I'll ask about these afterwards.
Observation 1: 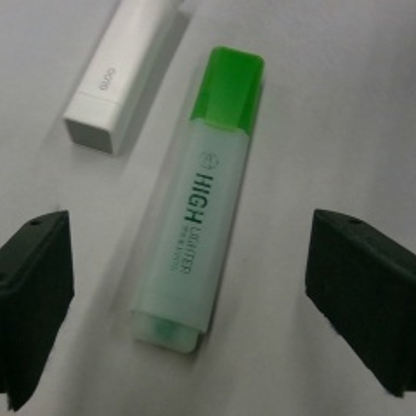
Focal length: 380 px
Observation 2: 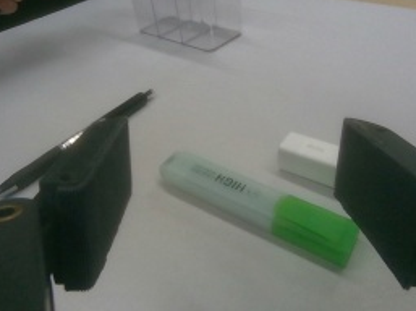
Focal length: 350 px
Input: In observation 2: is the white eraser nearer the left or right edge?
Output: right
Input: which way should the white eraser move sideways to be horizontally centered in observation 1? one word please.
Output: right
